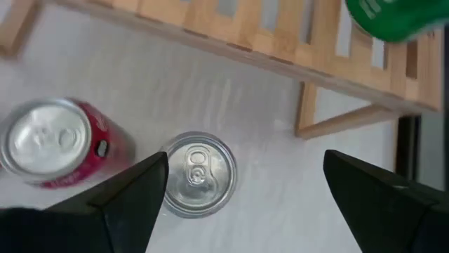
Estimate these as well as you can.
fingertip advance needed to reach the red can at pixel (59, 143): 3.4 centimeters
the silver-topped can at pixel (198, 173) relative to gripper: 2.7 centimeters left, 3.0 centimeters down and 4.0 centimeters forward
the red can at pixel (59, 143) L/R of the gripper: left
